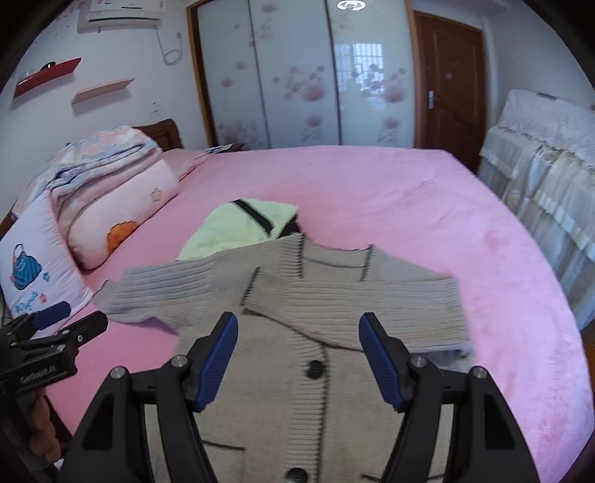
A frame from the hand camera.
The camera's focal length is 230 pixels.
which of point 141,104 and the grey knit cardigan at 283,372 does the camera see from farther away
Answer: My answer is point 141,104.
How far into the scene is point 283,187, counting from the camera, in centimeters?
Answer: The camera is 87.0 cm from point 283,187.
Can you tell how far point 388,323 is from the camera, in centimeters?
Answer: I'd say 34.0 cm.
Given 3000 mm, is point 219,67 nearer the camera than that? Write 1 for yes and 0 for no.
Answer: 1
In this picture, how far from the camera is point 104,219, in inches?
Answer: Roughly 23.2 in from the viewpoint.
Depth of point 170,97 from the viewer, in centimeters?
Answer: Approximately 141.3 cm.
